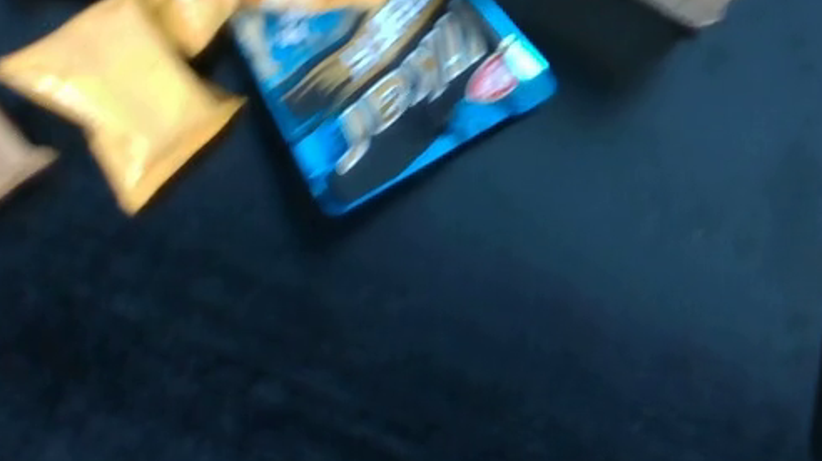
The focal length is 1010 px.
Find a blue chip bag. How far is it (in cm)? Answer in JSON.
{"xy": [375, 89], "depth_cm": 48.0}
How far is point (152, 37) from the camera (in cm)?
48.0
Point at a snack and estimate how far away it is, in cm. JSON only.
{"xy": [104, 69], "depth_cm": 46.7}
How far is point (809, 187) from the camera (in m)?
0.592
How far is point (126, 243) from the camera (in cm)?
47.0
